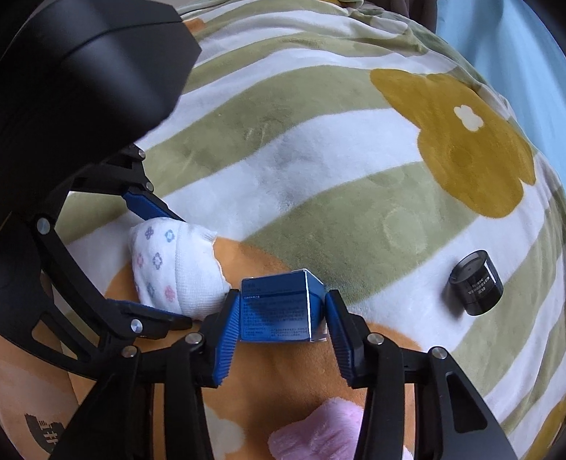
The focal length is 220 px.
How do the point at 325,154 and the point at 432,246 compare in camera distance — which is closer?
the point at 432,246

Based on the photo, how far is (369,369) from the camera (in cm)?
6.1

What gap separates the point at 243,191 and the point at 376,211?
0.09 m

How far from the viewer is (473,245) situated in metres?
0.13

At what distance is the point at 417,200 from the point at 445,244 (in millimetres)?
38

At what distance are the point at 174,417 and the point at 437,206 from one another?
0.628ft

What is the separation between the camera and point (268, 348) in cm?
11.5

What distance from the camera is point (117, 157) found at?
0.352ft

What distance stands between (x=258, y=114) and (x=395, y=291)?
17.2cm

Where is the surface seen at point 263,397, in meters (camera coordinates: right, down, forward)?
(-0.011, 0.095, 0.101)

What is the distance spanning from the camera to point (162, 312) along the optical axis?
9.8 centimetres

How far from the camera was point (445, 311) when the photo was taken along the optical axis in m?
0.11

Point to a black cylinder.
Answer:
(477, 288)

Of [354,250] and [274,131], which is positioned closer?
[354,250]

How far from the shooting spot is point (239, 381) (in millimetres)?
105

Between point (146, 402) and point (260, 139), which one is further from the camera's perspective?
point (260, 139)

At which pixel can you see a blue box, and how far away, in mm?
(282, 307), 102 mm

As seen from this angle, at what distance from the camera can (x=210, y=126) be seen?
0.599 feet

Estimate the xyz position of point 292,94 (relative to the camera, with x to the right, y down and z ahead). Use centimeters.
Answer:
(0.8, -12.1, 17.4)
